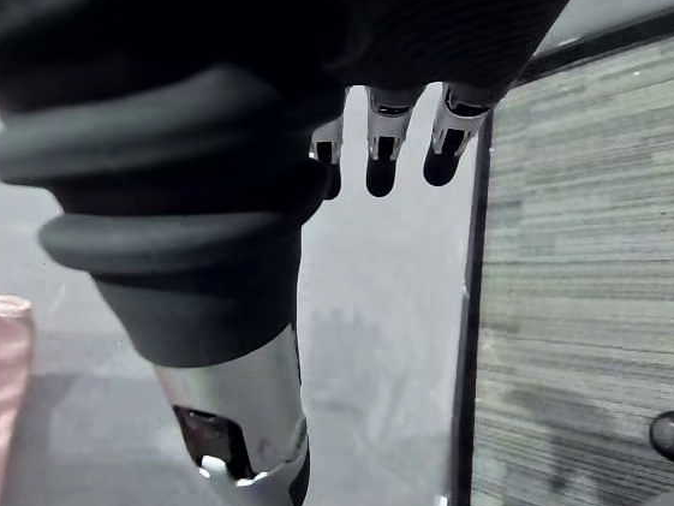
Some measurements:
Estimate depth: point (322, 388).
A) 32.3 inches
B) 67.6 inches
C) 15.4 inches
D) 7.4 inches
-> C)
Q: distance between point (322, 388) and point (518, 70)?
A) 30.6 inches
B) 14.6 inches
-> B)
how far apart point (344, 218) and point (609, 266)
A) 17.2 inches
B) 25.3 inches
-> A)
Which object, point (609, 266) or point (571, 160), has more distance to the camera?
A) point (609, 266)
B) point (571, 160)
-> B)
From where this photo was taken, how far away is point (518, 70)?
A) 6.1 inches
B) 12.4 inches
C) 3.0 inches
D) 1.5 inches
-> C)
